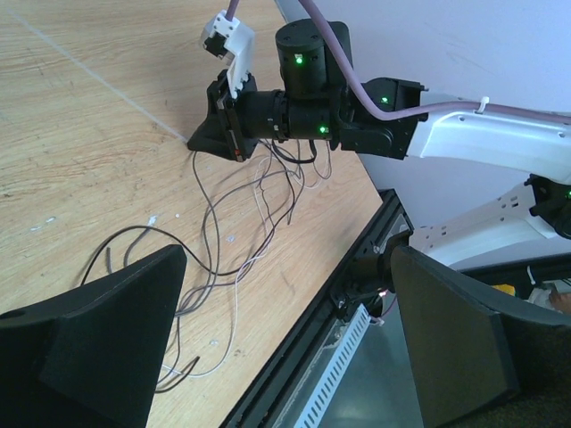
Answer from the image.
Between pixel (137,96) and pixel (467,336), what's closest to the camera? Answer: Pixel (467,336) is nearer the lens.
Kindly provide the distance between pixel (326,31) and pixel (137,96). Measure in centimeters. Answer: I get 27.8 cm.
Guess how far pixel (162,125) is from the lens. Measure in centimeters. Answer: 47.3 cm, roughly.
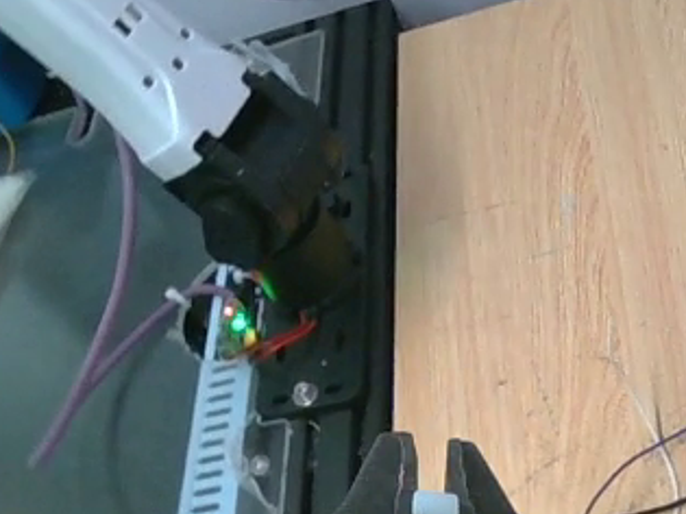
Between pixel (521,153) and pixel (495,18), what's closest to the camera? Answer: Pixel (521,153) is nearer the lens.
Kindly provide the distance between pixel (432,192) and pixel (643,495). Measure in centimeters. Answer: I get 27.4 cm.
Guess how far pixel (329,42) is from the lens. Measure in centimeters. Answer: 76.7 cm, roughly.
